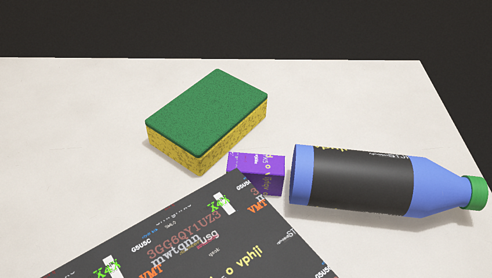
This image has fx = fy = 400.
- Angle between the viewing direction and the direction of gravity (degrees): 43 degrees
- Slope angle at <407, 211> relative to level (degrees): 89 degrees
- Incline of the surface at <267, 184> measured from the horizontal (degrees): 90 degrees
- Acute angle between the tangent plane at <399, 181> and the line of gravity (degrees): 57 degrees
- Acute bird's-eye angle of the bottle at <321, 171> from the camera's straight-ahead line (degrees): 85 degrees
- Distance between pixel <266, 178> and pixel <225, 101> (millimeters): 101 mm
